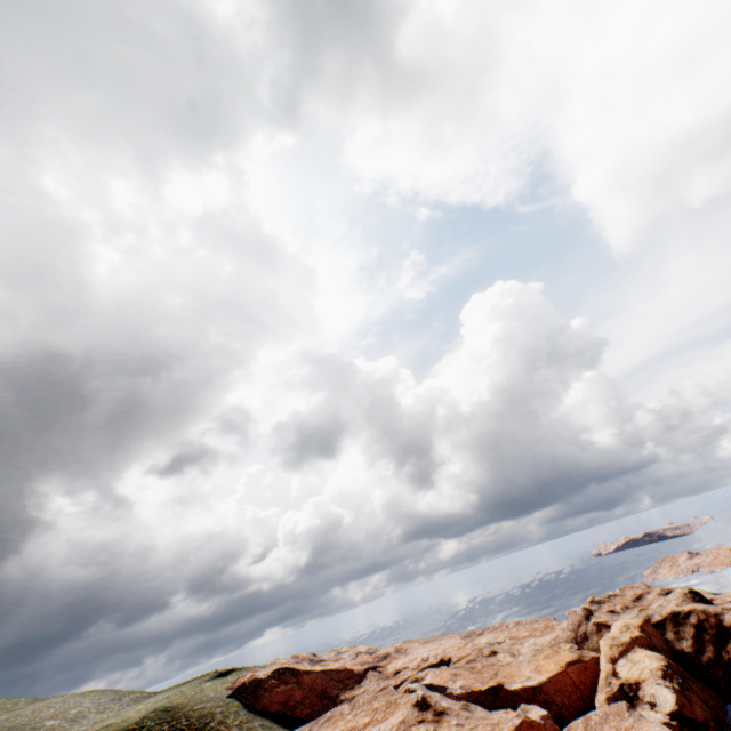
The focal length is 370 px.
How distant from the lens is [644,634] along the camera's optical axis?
55469 millimetres

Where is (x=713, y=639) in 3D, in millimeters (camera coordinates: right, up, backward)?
(50076, -39387, -52625)

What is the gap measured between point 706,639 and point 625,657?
41.2ft

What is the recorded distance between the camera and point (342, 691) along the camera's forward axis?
69.6 meters

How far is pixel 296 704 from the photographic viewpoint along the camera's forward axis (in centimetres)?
6675

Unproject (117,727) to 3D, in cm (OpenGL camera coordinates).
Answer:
(-4259, -6197, -6266)

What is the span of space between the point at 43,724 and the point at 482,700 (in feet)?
272

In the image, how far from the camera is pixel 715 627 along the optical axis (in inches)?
2076

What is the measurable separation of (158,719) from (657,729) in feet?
235

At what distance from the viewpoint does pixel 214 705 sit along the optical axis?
64.9 m

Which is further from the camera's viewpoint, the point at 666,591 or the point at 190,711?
the point at 666,591

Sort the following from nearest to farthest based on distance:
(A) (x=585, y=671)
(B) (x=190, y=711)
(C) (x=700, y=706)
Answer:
1. (C) (x=700, y=706)
2. (A) (x=585, y=671)
3. (B) (x=190, y=711)

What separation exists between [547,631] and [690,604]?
31.9 meters

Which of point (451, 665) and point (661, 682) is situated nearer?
point (661, 682)

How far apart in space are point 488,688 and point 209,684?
196 feet

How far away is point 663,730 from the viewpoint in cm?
3419

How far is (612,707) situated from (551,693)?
13593 millimetres

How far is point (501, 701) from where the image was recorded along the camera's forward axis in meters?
53.1

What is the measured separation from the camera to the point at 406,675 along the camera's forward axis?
223 ft

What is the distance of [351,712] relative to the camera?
5581cm

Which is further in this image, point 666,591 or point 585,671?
point 666,591

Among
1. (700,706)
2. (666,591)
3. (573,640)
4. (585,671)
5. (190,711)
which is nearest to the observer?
(700,706)

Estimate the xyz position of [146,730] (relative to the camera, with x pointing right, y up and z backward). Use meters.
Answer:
(-35.25, -58.81, -58.91)
